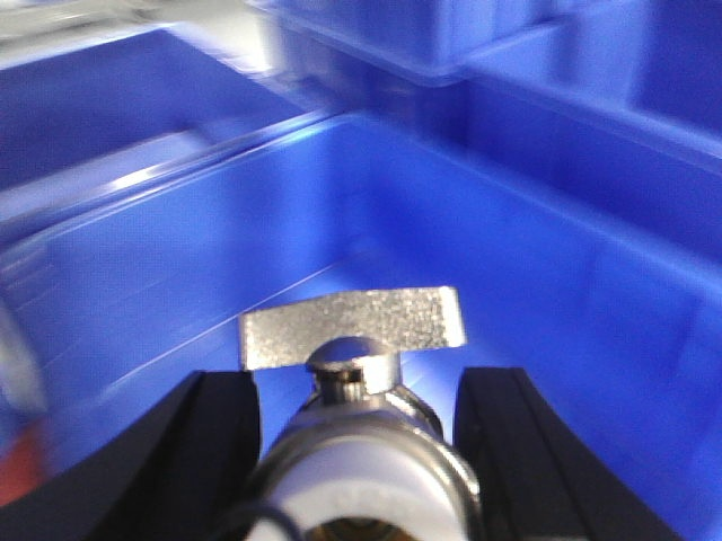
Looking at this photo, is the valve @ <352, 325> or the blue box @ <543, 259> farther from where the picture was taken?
the blue box
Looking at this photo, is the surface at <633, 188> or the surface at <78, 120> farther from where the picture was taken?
the surface at <78, 120>
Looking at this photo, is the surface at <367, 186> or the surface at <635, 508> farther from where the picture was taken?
the surface at <367, 186>
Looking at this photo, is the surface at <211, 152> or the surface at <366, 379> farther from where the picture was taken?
the surface at <211, 152>
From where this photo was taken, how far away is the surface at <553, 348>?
42.7 cm
